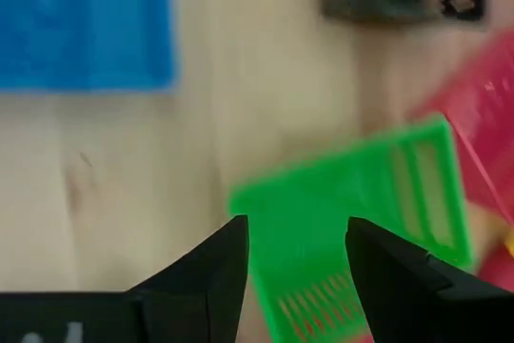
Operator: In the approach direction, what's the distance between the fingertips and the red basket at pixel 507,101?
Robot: Roughly 18.6 cm
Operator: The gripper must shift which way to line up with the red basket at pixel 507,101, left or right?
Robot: Right
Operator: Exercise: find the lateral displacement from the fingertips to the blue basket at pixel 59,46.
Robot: 13.5 cm left
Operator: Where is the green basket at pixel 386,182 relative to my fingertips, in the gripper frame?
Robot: 7.9 cm right; 3.5 cm down; 12.7 cm forward
